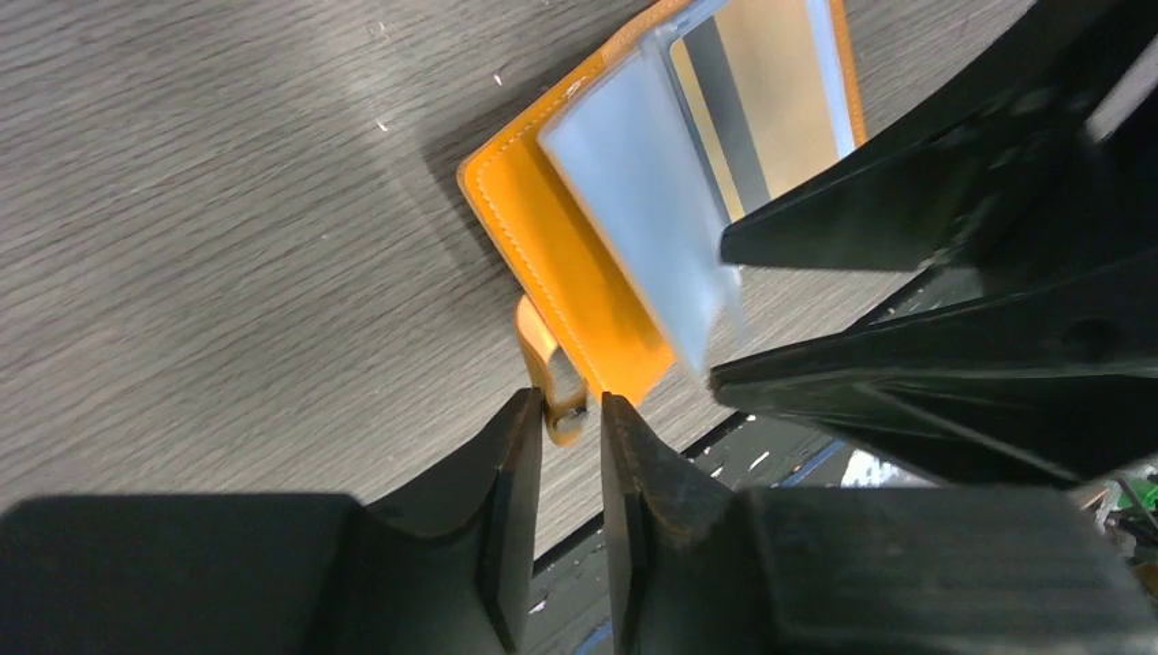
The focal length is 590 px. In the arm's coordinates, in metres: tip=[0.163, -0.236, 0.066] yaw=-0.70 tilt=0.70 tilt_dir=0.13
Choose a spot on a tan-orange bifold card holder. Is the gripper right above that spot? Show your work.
Tan-orange bifold card holder: at (581, 314)
Spot straight below the gripper: (487, 333)
Error right in the picture: about 0.020 m
Error up in the picture: about 0.013 m
Picture right, in the arm's axes = (cos(yaw), sin(yaw)) = (cos(-0.70), sin(-0.70)) = (0.765, -0.644)
Picture up, in the arm's axes = (-sin(yaw), cos(yaw)) = (0.644, 0.765)
Move = error right * picture right + error up * picture up = 0.020 * (0.765, -0.644) + 0.013 * (0.644, 0.765) = (0.024, -0.003) m
Target = tip + move = (0.163, -0.236) + (0.024, -0.003) = (0.187, -0.239) m
Distance to move = sqrt(0.024^2 + (-0.003)^2) = 0.024 m
Lined up (within 0.02 m)? 0.024 >= 0.02, so no
